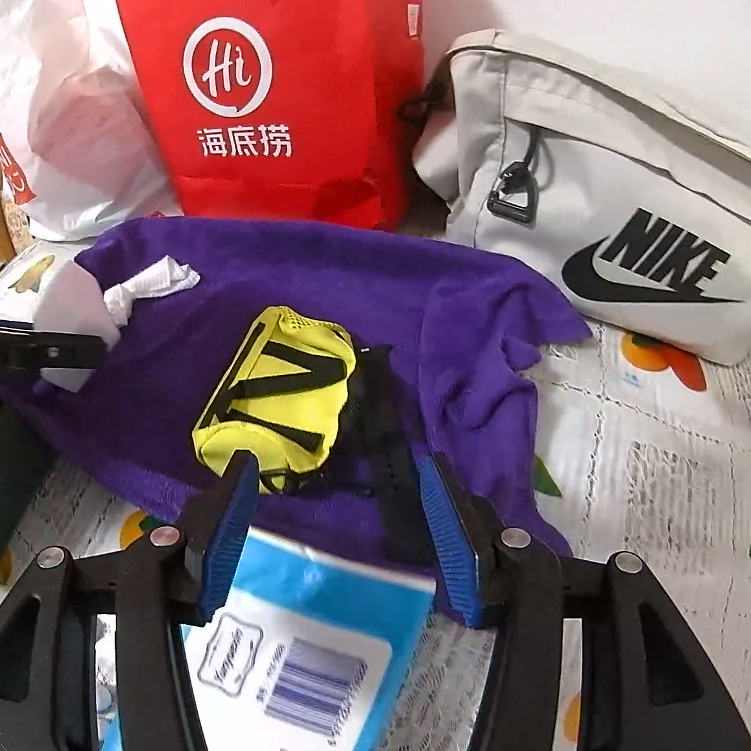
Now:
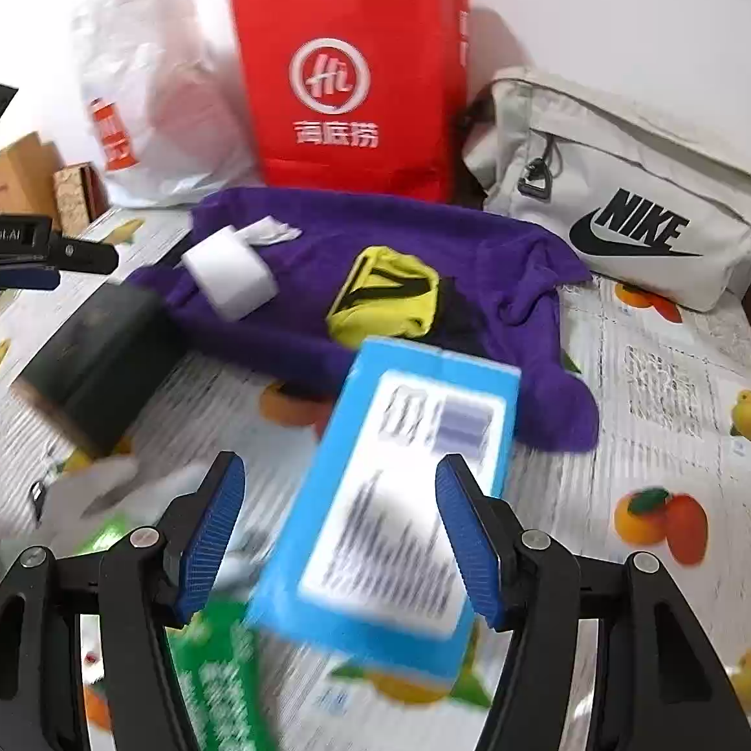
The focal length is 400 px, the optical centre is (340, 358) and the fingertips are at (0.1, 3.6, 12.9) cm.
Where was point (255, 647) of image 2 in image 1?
out of view
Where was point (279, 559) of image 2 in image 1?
out of view
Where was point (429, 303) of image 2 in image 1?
[336, 404]
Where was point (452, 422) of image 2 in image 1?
[298, 678]
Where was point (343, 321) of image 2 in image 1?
[204, 445]
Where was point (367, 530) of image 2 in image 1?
out of view
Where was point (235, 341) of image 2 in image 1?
[89, 462]
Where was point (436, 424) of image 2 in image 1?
[274, 678]
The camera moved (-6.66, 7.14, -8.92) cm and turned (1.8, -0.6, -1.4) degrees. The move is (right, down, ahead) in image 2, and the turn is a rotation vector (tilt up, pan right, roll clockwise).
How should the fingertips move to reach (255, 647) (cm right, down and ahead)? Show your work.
Same point in image 1: out of view, so can't triangulate
Depth ≈ 15.0 cm
Right of the camera ≈ -4.0 cm
Down from the camera ≈ 13.7 cm
From the fingertips = (right, down, depth) - fingertips = (-4.0, 13.7, 15.0) - (0.1, 3.6, 12.9) = (-4.1, 10.1, 2.1) cm
Between the fingers? no
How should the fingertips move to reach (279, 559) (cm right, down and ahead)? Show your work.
Same point in image 1: out of view, so can't triangulate
Depth ≈ 14.8 cm
Right of the camera ≈ -2.5 cm
Down from the camera ≈ 8.2 cm
From the fingertips = (right, down, depth) - fingertips = (-2.5, 8.2, 14.8) - (0.1, 3.6, 12.9) = (-2.6, 4.6, 1.9) cm
Between the fingers? no
